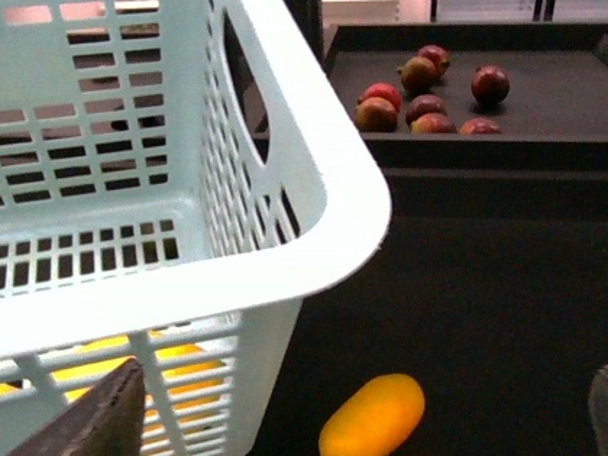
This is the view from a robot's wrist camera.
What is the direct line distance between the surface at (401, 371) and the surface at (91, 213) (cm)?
About 36 centimeters apart.

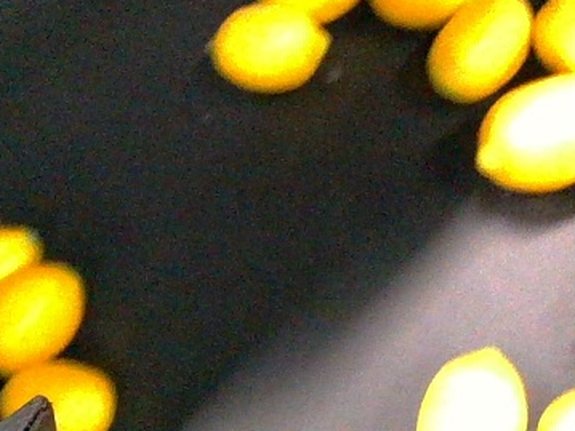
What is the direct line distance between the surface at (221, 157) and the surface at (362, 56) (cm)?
About 13 centimeters apart.

